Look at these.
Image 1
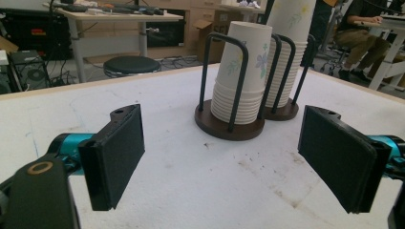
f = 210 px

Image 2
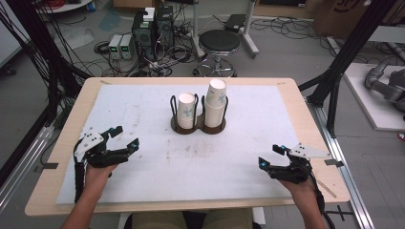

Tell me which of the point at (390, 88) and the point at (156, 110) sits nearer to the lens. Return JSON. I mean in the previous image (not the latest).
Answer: {"answer": "point at (156, 110)"}
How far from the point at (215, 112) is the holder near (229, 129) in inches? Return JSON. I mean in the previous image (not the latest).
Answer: {"answer_in": 1.5}
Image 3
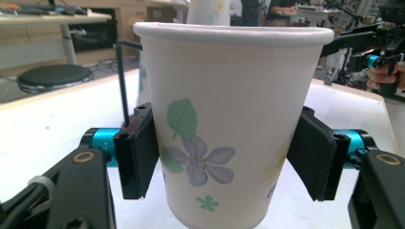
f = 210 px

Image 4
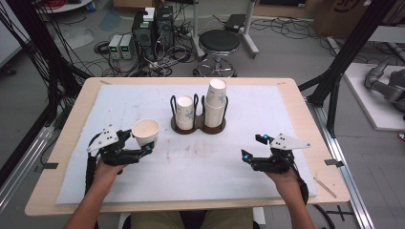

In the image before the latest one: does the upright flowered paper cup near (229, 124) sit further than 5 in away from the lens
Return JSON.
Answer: {"answer": false}
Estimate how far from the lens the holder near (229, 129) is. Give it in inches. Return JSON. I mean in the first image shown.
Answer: {"answer_in": 10.9}
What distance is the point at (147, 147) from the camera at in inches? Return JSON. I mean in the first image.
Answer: {"answer_in": 10.0}
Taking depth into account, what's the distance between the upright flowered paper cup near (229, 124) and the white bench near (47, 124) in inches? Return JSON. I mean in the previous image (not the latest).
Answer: {"answer_in": 12.8}
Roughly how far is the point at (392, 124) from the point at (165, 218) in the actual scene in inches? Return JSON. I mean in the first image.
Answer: {"answer_in": 17.1}
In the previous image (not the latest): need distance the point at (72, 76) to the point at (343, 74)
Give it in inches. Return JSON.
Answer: {"answer_in": 73.3}
